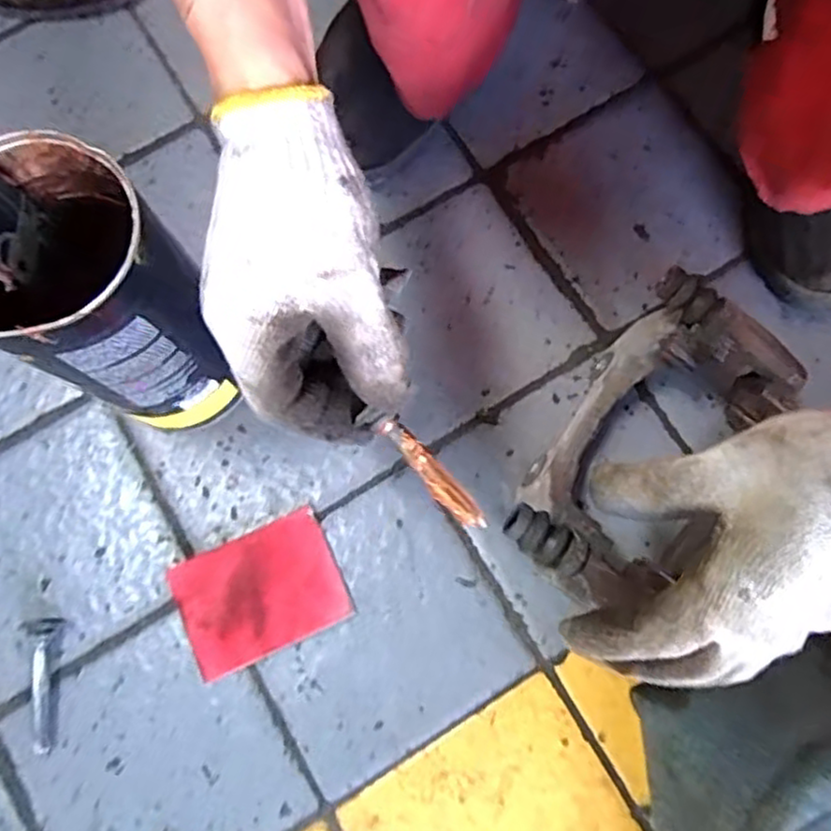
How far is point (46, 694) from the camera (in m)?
0.42
